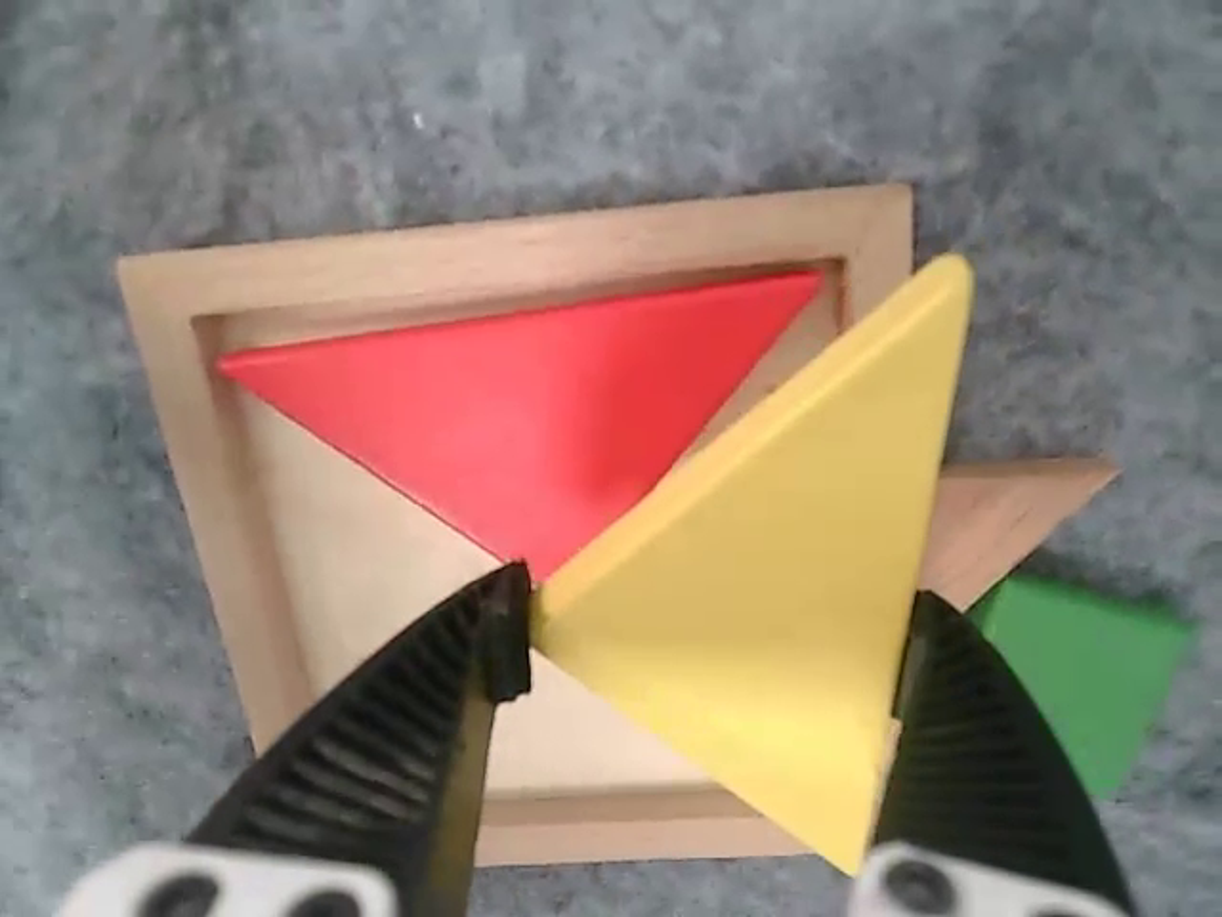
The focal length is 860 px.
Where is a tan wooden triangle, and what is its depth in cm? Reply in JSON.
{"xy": [995, 511], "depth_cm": 14.1}
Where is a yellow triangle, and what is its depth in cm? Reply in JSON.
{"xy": [736, 612], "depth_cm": 11.5}
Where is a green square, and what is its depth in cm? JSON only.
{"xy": [1096, 658], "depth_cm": 14.7}
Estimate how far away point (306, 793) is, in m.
0.08
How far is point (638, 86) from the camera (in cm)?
13.0
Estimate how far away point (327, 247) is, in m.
0.13
